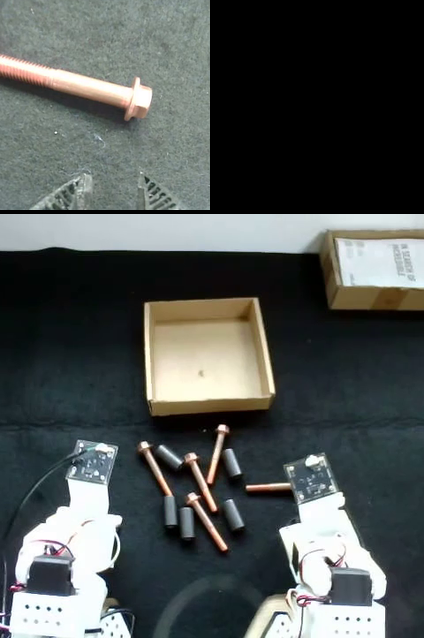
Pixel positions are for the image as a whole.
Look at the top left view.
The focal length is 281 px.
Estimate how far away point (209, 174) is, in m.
0.156
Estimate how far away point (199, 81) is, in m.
0.159
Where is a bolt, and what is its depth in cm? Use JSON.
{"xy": [72, 86], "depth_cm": 13.9}
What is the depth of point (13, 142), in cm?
13.9
